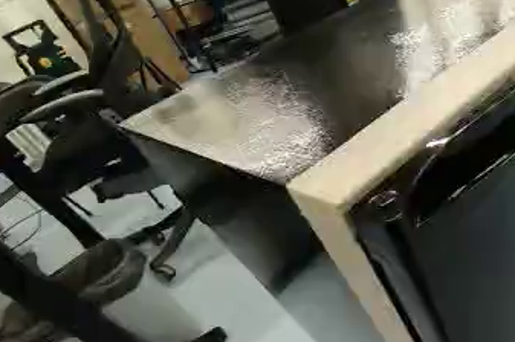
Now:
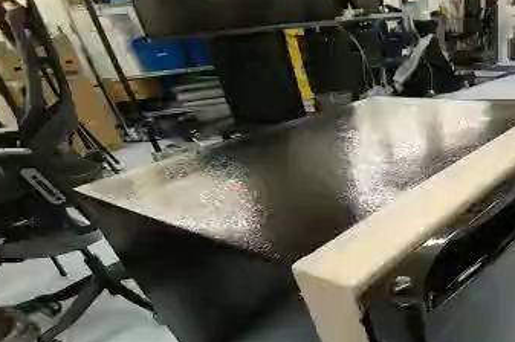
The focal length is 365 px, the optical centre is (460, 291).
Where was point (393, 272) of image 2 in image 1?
[382, 185]
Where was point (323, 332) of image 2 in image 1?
[332, 250]
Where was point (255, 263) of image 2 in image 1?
[262, 185]
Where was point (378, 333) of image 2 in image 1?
[373, 252]
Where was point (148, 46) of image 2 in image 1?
out of view
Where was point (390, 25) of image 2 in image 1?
out of view
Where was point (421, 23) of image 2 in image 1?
out of view
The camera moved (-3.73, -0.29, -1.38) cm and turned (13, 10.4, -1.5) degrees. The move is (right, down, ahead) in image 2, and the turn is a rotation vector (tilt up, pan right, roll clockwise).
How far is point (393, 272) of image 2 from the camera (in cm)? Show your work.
Match in image 1: (382, 185)
Lens distortion: small
Without the rotation = (382, 185) rotated by (-13, -10.4, 1.5) degrees = (315, 265)
Shift in x = 315 - 393 = -78 px
Pixels from centre = 315 - 460 = -145 px
Depth = (focal length · move right - pixels from centre · move ahead) / shift = (365 · (-3.73) - (-145) · (-1.38)) / (-78) = (-1361.45 - 200.1) / (-78) = -1561.55 / (-78) = 20.0 cm
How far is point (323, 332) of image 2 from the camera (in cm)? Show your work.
Match in image 1: (332, 250)
Lens distortion: small
Without the rotation = (332, 250) rotated by (-13, -10.4, 1.5) degrees = (252, 329)
Shift in x = 252 - 323 = -71 px
Pixels from centre = 252 - 460 = -208 px
Depth = (focal length · move right - pixels from centre · move ahead) / shift = (365 · (-3.73) - (-208) · (-1.38)) / (-71) = (-1361.45 - 287.04) / (-71) = -1648.49 / (-71) = 23.2 cm
